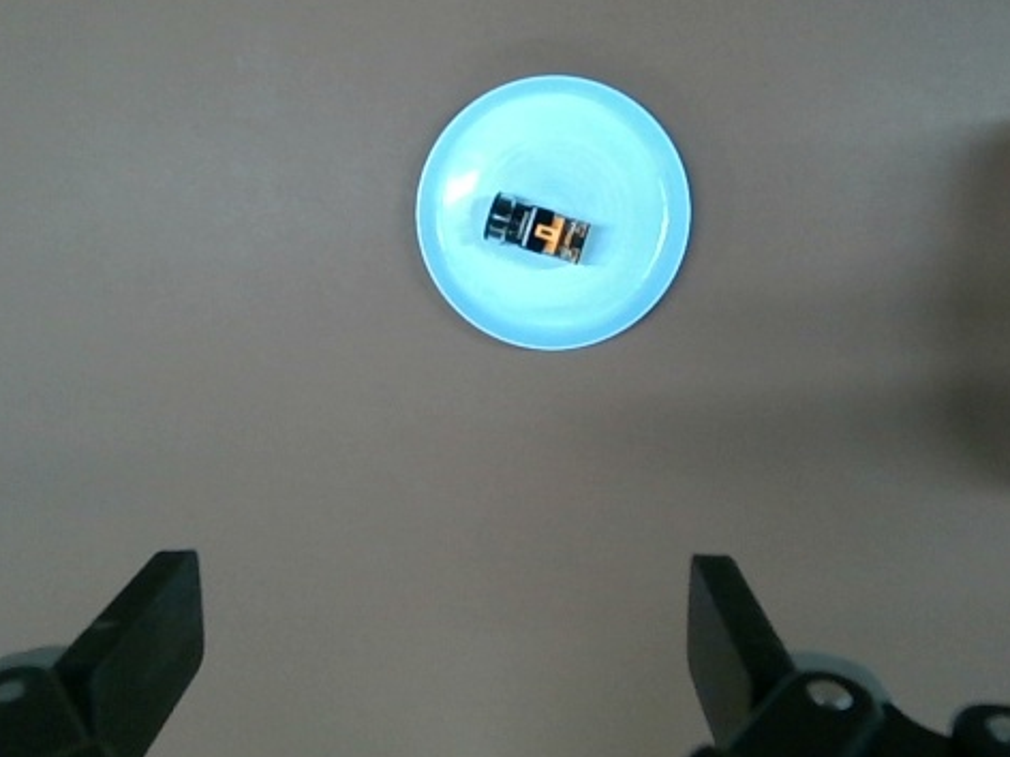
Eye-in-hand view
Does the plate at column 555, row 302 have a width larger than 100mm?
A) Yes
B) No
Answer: A) Yes
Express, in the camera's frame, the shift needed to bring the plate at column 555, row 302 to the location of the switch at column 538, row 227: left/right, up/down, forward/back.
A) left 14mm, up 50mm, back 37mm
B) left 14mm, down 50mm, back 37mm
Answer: A) left 14mm, up 50mm, back 37mm
